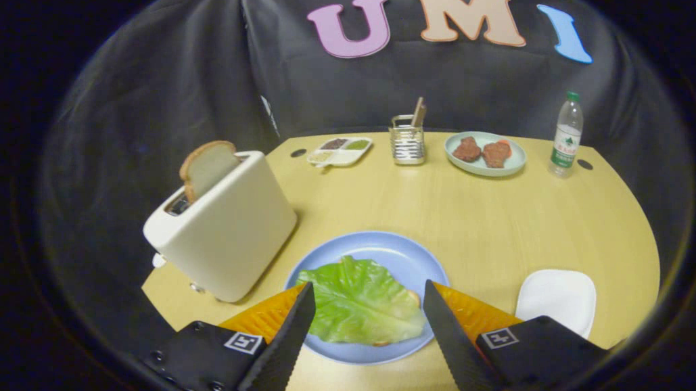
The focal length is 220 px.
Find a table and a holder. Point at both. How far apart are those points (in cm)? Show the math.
Table: pixel (475, 220), depth ≈ 35.0 cm
Holder: pixel (408, 140), depth ≈ 49.0 cm
Offset in the image plane ≈ 21.9 cm
Depth offset = 49.0 - 35.0 = 14.0 cm
Straight-line distance = √(offset in the image plane² + depth offset²) = √(21.9² + 14.0²) = 26.0 cm
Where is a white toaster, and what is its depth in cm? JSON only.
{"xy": [224, 226], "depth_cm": 24.0}
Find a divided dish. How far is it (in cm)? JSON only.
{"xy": [340, 150], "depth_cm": 62.7}
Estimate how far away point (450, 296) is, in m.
0.115
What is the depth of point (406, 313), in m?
0.217
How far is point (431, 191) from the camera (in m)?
0.434
